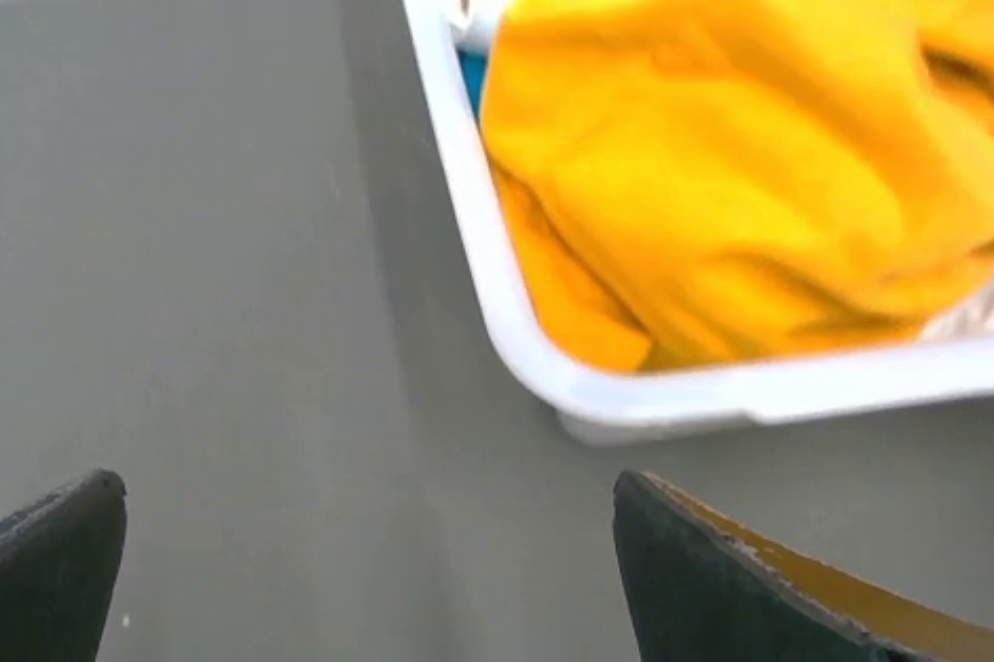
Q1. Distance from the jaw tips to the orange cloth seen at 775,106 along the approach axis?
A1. Estimated 4 inches.

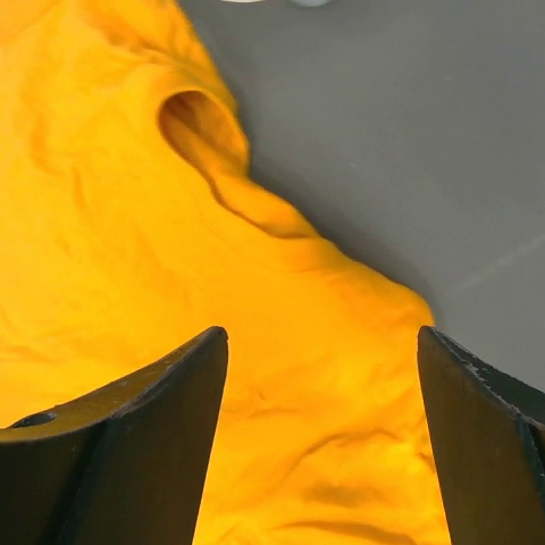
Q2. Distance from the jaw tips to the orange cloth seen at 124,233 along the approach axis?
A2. Estimated 5 inches.

